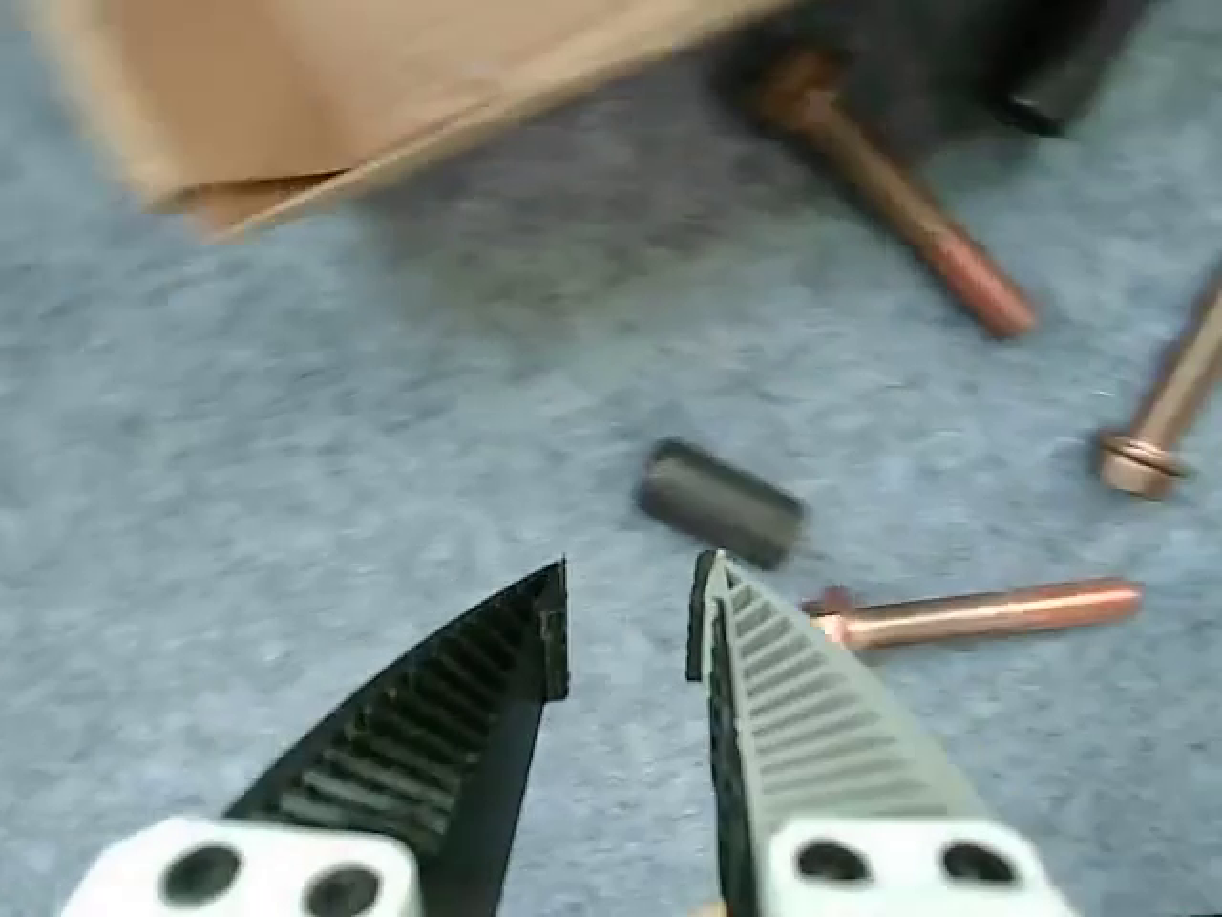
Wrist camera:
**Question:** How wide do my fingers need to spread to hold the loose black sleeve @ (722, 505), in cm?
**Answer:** 1.6 centimetres

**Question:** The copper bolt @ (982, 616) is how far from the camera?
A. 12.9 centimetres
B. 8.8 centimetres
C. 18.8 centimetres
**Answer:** C

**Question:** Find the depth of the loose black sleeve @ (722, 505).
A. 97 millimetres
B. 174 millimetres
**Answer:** B

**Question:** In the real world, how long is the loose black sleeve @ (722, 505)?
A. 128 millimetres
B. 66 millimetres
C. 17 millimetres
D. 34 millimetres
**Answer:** D

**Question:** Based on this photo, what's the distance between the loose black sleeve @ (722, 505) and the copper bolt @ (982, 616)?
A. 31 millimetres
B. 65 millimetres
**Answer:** B

